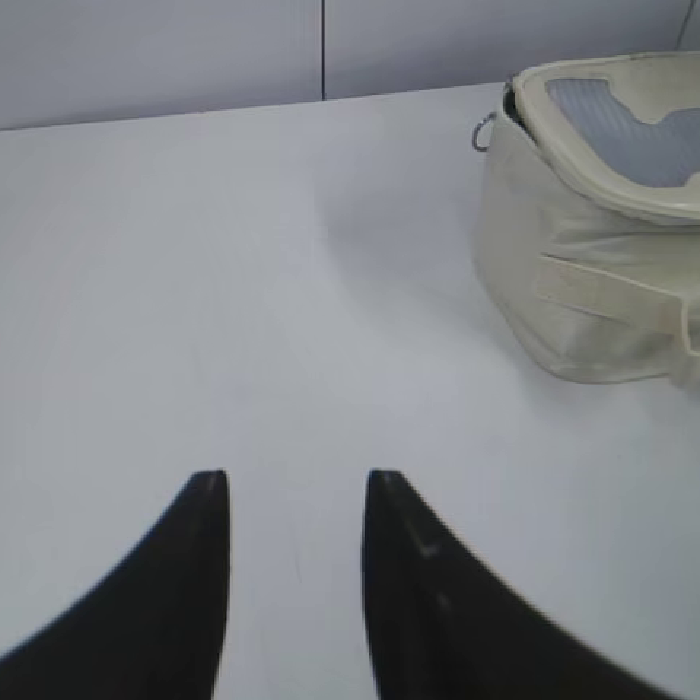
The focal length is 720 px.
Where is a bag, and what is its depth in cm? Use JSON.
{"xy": [601, 277], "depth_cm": 39.4}
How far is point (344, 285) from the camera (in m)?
0.540
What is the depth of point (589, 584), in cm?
37.5
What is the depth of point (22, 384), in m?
0.483
